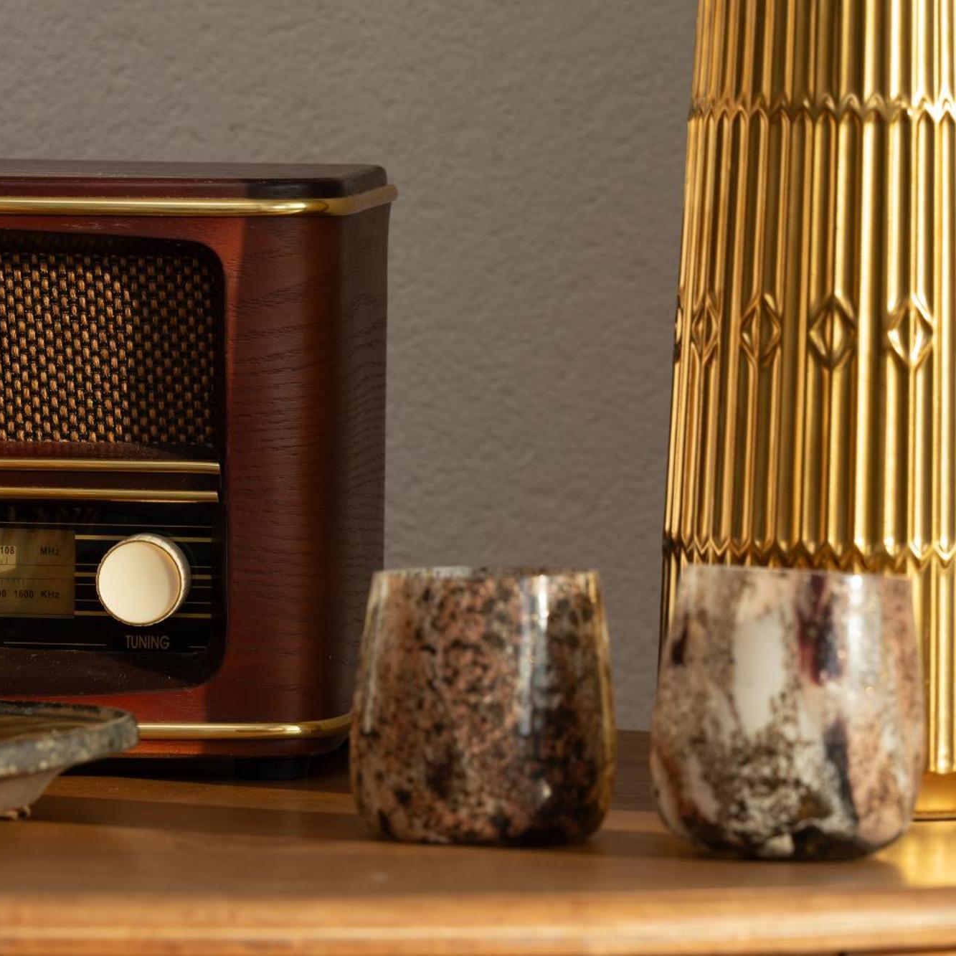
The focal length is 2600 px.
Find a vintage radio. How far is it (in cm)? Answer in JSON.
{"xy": [115, 434], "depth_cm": 89.5}
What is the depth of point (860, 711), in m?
0.735
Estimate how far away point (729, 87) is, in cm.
83.4
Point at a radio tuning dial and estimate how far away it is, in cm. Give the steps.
Location: (143, 579)
Opposite edges: (104, 606), (183, 553)
Size in pixels = sqrt((183 - 104)^2 + (606 - 553)^2) = 95 px
Real size ≈ 3.2 cm
Distance = focal length * real size / size in pixels = 2600 * 3.2 / 95 = 87.6 cm
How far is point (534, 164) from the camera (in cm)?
112.6
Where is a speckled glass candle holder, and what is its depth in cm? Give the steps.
Location: (789, 712)
Opposite edges: (781, 855), (795, 571)
Size in pixels = sqrt((795 - 781)^2 + (855 - 571)^2) = 284 px
Real size ≈ 8.1 cm
Distance = focal length * real size / size in pixels = 2600 * 8.1 / 284 = 74.2 cm
